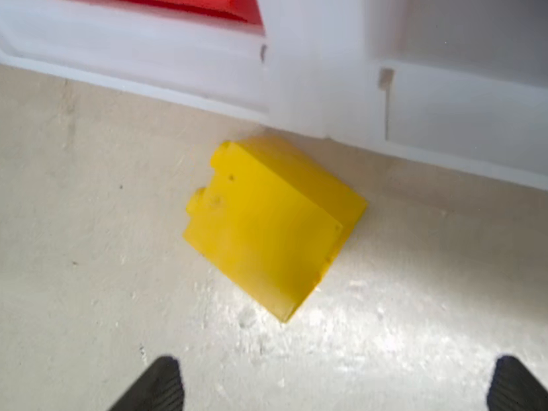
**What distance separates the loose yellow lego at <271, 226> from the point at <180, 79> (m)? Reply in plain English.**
Roughly 0.044 meters.

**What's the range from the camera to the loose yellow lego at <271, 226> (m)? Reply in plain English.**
I'd say 0.125 meters.

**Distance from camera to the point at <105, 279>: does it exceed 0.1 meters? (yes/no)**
yes

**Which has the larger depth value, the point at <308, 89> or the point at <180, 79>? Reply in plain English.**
The point at <180, 79> sits farther back.

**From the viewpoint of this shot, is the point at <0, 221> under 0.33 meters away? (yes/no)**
yes

